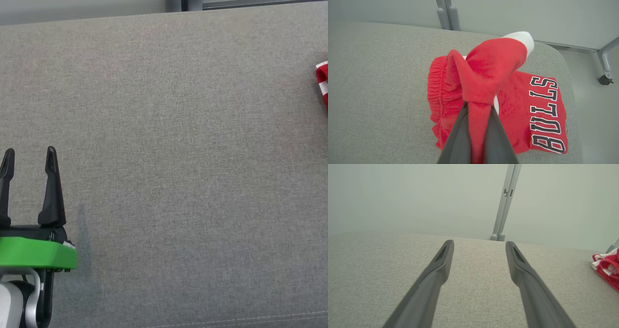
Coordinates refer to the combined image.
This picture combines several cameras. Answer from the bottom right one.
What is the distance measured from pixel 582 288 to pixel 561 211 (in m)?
0.59

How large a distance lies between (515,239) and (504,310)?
636 millimetres

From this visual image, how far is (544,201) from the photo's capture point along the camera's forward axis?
0.69 metres

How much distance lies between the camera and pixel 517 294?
25.5 centimetres

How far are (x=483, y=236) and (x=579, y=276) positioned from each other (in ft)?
1.65

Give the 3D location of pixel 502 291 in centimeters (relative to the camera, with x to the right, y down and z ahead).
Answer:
(5.7, 8.7, 25.7)

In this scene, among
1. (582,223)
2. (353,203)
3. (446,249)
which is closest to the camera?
(446,249)

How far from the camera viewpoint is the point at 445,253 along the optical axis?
8.7 centimetres

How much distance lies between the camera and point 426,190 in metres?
0.59

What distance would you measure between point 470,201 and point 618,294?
60.5cm

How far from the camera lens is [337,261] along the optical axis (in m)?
0.26

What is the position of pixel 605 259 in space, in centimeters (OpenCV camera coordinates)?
(36.5, 3.9, 34.4)

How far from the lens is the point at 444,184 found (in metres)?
0.59

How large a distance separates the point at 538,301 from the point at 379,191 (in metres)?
0.74

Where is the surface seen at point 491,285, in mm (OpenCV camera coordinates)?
(37, 78, 265)

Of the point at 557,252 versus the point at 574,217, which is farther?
the point at 574,217

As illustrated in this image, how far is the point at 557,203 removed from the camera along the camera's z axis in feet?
2.31

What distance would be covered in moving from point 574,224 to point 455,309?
0.92 m

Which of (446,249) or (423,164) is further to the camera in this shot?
(423,164)

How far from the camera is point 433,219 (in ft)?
2.21

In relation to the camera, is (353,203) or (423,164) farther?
(353,203)

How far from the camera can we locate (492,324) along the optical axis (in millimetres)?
204

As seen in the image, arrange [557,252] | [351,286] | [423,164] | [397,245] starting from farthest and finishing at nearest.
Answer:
[423,164] → [557,252] → [397,245] → [351,286]
